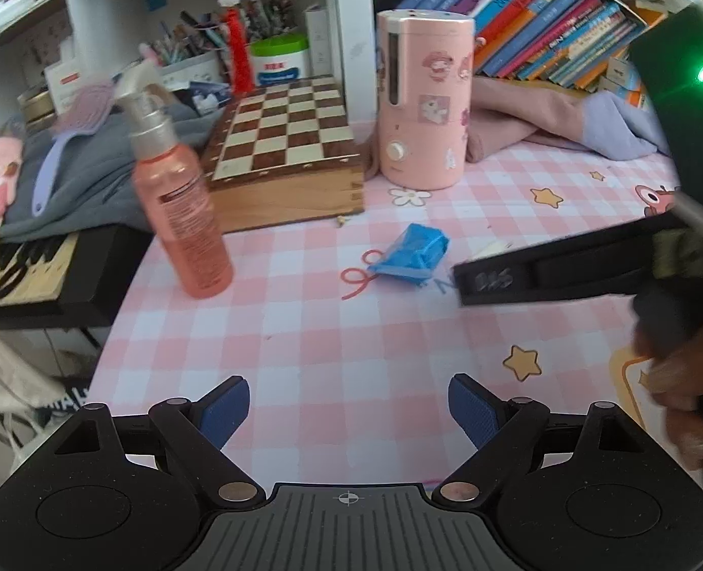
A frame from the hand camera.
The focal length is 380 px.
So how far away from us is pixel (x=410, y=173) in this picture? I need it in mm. 334
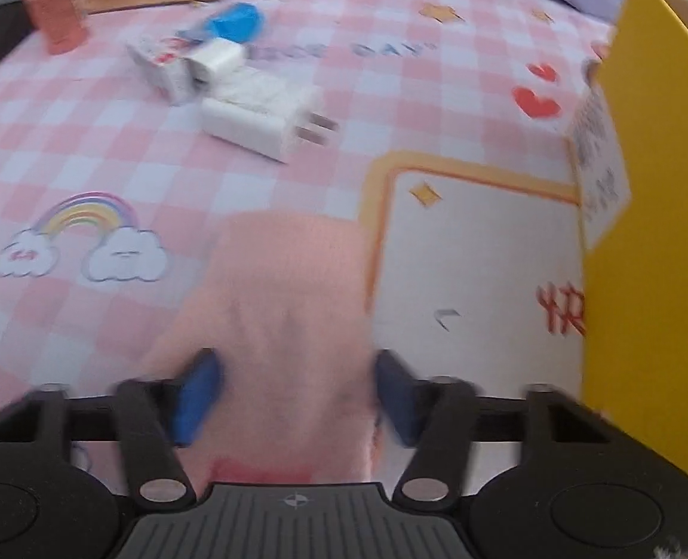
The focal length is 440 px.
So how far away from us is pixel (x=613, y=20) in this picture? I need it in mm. 348
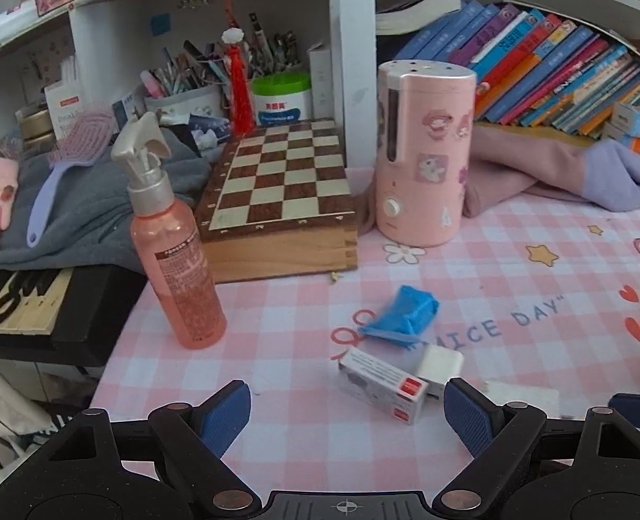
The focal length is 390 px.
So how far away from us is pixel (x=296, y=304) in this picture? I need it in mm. 312
